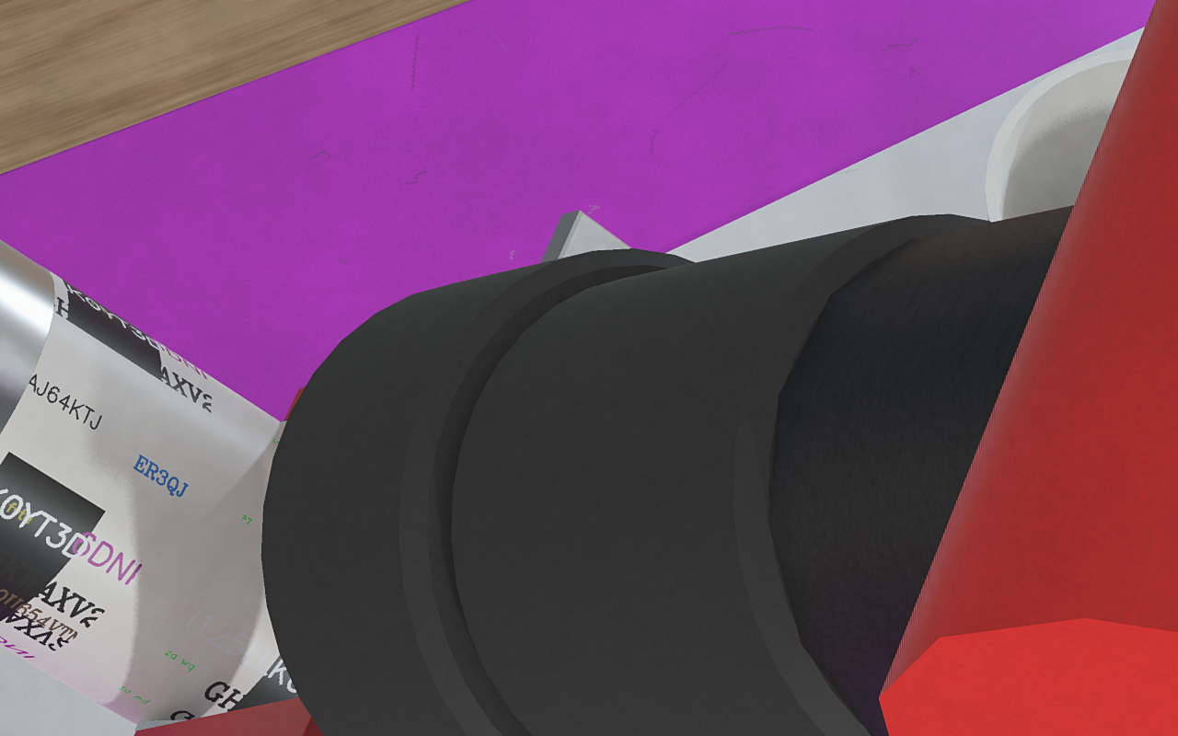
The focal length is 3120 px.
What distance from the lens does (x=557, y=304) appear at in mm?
435

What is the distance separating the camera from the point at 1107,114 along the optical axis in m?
0.815

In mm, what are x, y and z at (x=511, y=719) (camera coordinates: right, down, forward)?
(-11, 48, 427)

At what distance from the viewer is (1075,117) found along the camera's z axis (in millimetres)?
812

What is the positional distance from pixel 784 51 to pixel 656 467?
0.533m

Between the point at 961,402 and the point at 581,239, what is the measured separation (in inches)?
6.27

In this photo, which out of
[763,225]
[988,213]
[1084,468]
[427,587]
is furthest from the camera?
[763,225]

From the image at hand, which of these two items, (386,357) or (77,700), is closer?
(386,357)

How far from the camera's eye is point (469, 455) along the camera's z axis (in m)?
0.421

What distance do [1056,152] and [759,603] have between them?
46.7cm

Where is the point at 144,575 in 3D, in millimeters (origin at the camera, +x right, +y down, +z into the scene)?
(-73, 34, 515)

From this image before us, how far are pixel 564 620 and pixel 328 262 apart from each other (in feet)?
1.566

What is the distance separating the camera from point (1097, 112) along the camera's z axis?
814 mm

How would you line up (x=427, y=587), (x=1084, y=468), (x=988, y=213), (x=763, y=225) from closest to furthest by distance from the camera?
(x=1084, y=468) → (x=427, y=587) → (x=988, y=213) → (x=763, y=225)

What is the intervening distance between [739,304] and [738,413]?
0.020m

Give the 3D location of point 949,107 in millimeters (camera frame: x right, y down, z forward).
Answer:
(103, -75, 895)

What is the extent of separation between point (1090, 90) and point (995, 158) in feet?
0.127

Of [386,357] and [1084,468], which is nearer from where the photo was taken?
[1084,468]

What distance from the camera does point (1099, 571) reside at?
0.946ft

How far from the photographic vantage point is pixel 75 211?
2.884 feet

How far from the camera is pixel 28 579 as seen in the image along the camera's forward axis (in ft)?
1.675

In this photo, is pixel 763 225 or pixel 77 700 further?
pixel 763 225

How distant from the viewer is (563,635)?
1.325 feet
